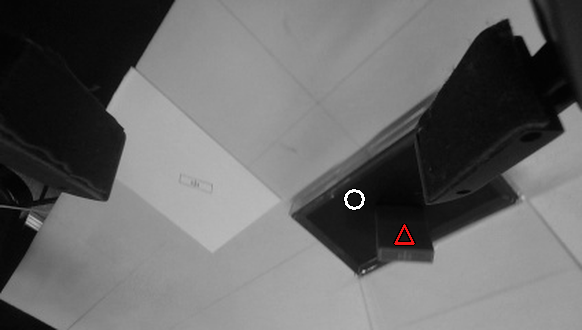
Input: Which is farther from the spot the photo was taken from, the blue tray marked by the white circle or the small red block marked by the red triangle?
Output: The blue tray
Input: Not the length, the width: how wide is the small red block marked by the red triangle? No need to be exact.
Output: 0.03 metres
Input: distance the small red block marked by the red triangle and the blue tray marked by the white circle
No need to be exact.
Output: 0.04 metres
